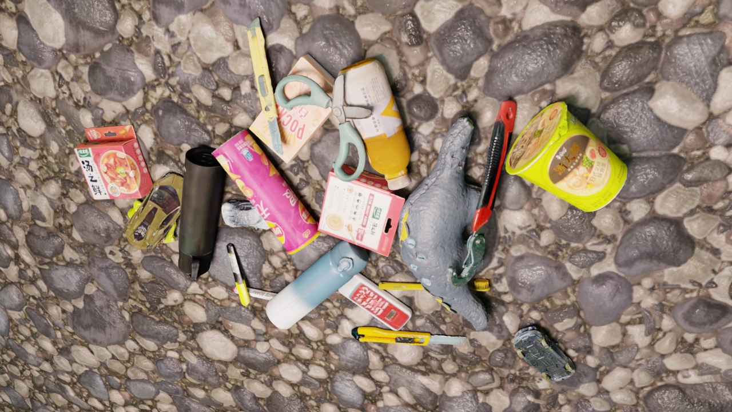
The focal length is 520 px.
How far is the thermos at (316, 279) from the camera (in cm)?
91.6
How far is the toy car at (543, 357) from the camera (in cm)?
87.2
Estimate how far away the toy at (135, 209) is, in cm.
100.4
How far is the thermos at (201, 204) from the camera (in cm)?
92.9
